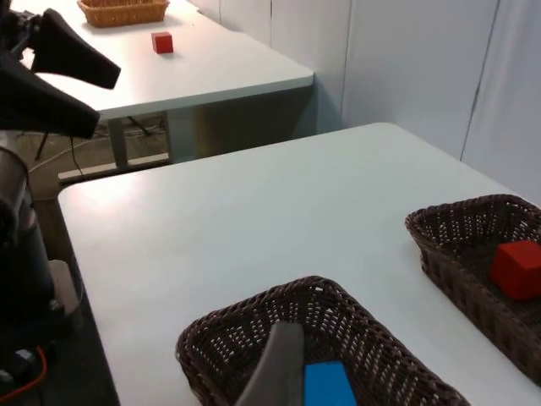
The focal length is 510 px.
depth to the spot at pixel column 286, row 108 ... 1.479 m
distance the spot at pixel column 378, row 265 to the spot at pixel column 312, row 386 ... 0.280 m
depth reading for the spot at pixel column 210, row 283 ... 0.661 m
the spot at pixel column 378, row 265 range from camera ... 0.698 m
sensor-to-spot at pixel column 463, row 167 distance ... 0.943 m
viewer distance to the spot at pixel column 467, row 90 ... 0.903 m
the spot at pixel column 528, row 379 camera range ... 0.541 m
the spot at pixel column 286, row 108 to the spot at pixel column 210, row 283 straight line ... 0.919 m
